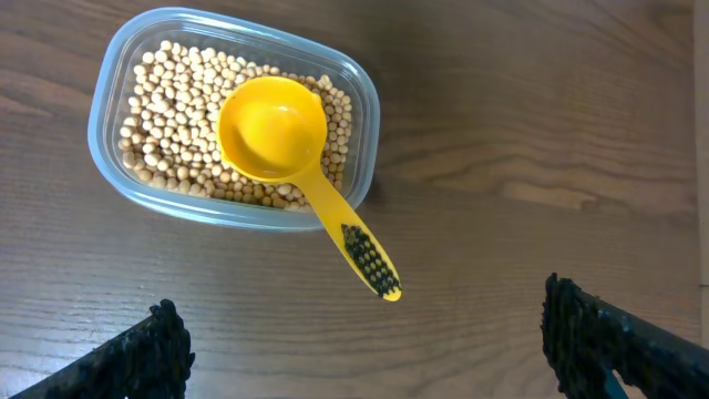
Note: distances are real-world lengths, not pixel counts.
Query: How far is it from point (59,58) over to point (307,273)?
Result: 23.2 centimeters.
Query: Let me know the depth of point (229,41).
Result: 22.0 centimeters.
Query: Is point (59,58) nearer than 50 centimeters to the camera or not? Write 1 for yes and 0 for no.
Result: 1
